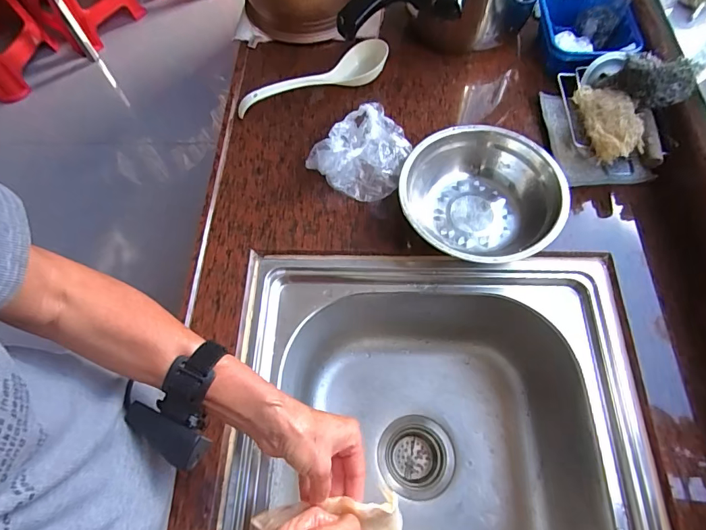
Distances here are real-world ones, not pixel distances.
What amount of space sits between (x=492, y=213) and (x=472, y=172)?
6.2 centimetres

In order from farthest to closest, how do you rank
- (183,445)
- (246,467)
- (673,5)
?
(673,5), (246,467), (183,445)

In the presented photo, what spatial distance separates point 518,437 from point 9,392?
0.599 m

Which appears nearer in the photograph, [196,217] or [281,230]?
[281,230]

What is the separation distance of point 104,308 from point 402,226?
335mm

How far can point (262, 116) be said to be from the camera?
62.8cm

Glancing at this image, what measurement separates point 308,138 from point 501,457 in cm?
53.2

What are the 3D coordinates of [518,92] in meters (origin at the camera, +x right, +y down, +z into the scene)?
(0.242, -0.253, 0.619)

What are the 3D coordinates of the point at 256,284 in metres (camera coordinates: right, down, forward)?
(-0.118, 0.024, 0.517)

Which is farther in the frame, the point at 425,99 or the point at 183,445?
the point at 425,99

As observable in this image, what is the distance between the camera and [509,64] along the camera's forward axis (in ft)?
2.144

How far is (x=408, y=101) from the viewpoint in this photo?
2.094ft

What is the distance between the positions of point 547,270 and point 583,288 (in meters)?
0.045

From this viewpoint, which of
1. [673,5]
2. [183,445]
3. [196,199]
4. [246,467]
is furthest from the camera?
[196,199]

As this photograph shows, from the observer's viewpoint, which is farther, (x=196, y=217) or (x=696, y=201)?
(x=196, y=217)

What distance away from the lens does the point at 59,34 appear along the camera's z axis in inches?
75.75

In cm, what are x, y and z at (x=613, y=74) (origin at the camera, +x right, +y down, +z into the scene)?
(33.2, -24.3, 54.0)

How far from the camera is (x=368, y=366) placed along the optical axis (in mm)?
665

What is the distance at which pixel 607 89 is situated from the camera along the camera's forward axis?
53.5 cm

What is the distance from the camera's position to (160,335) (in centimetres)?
34.6

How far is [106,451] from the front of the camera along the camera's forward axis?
0.328 m

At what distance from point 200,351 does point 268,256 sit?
0.193m

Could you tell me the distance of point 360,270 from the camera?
0.519 meters
